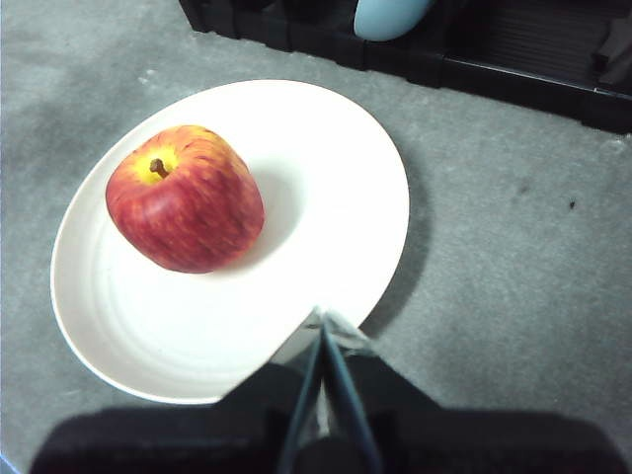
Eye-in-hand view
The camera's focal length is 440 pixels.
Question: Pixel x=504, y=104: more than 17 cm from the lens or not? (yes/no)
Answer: yes

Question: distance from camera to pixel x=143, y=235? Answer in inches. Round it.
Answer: about 8 in

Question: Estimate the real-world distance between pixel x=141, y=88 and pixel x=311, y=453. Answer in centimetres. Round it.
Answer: about 34 cm

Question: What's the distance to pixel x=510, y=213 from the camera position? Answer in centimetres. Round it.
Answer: about 24 cm

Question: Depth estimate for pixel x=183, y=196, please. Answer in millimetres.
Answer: about 201 mm

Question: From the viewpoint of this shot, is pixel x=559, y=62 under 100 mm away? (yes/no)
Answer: no

